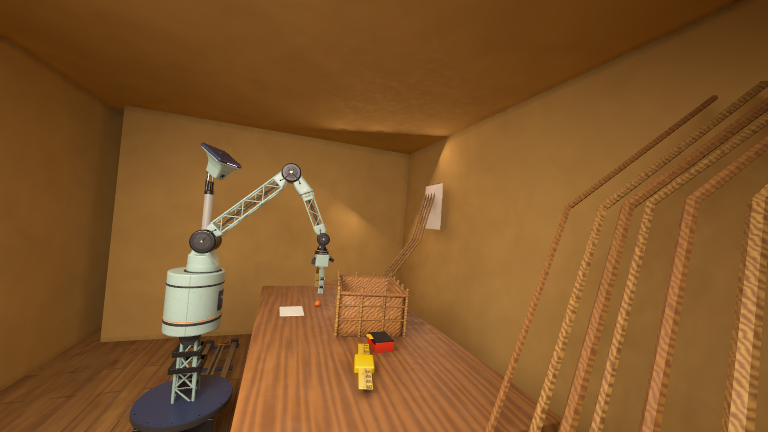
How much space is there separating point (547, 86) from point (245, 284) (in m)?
3.388

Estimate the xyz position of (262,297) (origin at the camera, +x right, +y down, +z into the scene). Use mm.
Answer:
(-863, 579, 2024)

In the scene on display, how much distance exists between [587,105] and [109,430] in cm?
343.2

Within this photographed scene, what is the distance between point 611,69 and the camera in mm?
1549

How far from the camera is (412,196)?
3.743 meters

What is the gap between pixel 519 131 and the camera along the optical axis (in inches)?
83.56

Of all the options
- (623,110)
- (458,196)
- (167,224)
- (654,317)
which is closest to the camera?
(654,317)

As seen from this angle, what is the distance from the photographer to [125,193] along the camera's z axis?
285.2cm

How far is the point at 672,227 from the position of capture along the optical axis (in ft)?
4.120

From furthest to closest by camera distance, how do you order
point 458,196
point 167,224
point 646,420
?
1. point 167,224
2. point 458,196
3. point 646,420

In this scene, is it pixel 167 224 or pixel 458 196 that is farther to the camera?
pixel 167 224

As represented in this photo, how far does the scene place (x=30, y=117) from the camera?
6.653ft

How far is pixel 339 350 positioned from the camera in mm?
1294

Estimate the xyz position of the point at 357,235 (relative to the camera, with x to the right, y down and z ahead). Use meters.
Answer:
(-0.343, 0.252, 3.686)

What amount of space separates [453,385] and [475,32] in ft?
5.246

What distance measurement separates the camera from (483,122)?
2.519 m

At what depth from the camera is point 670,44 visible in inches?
51.81

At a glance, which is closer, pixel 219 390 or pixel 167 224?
pixel 219 390

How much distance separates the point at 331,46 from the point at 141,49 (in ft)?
4.119

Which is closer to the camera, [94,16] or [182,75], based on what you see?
[94,16]

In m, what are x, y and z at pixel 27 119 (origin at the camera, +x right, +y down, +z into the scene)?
(-2.508, -0.679, 2.006)

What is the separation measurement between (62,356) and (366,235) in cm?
301.5

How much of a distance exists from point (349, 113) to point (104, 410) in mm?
2790
